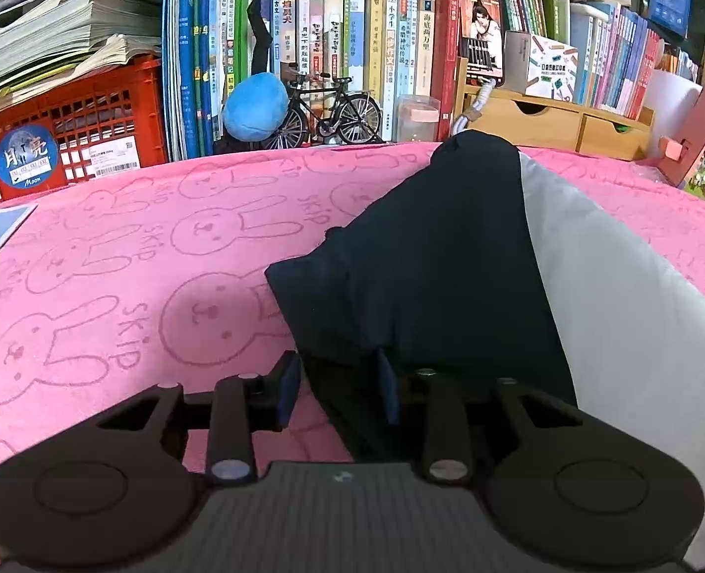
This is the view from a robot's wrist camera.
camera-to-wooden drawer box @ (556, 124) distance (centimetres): 46.7
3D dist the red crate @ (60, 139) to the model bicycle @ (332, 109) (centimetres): 32.4
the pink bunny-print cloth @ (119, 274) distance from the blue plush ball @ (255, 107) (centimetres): 21.8
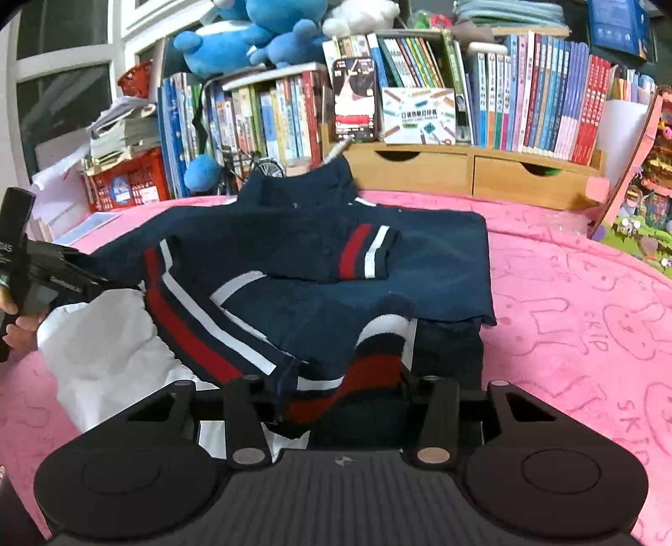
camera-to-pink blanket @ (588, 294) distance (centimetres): 23.4
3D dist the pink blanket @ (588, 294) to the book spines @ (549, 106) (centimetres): 35.8
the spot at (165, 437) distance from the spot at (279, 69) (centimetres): 58.0
